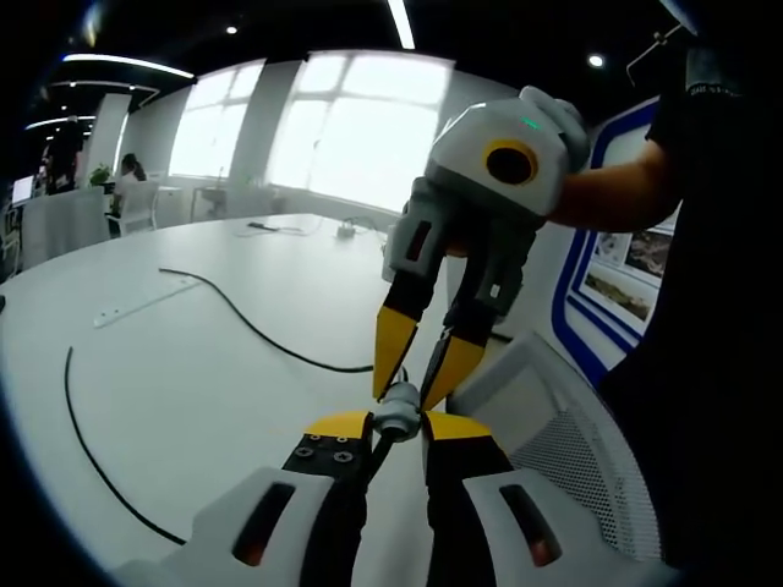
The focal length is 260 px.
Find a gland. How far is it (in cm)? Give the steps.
Location: (397, 416)
Opposite edges: (373, 411), (419, 411)
Size in the image = 419 - 373 = 46 px
Physical size ~ 2.1 cm
Distance = focal length * physical size / size in the image = 260 * 2.1 / 46 = 11.9 cm
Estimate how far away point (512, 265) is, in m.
0.151
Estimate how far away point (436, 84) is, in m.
1.891
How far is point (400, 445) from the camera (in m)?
0.279
